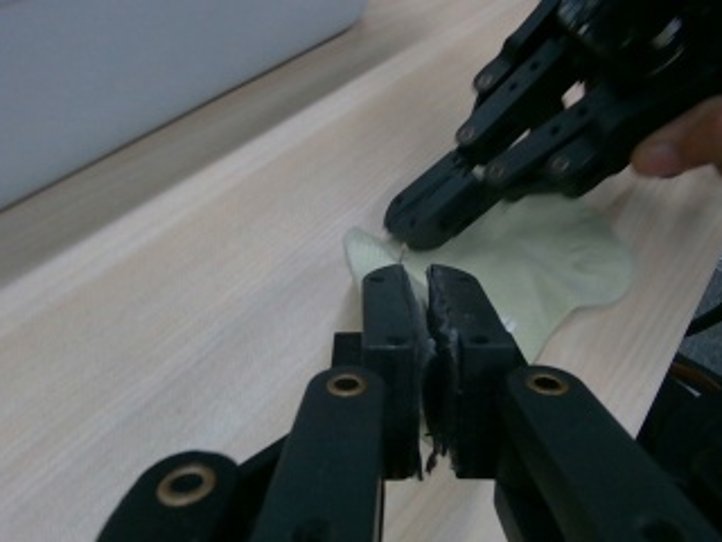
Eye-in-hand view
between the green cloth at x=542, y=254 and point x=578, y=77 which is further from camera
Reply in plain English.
Between the green cloth at x=542, y=254 and point x=578, y=77, the greater distance from the camera belongs to the green cloth at x=542, y=254.
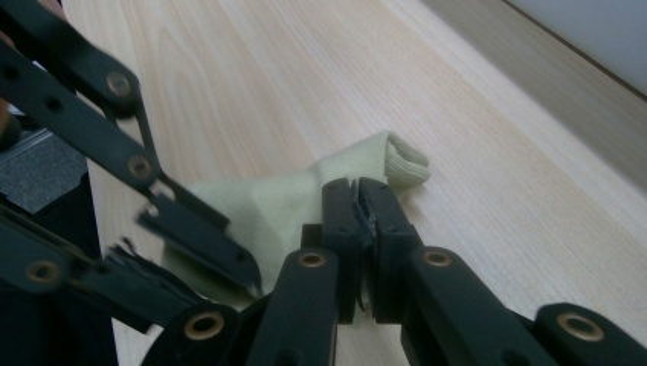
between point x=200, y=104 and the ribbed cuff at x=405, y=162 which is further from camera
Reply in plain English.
Between point x=200, y=104 and the ribbed cuff at x=405, y=162, the greater distance from the camera belongs to point x=200, y=104.
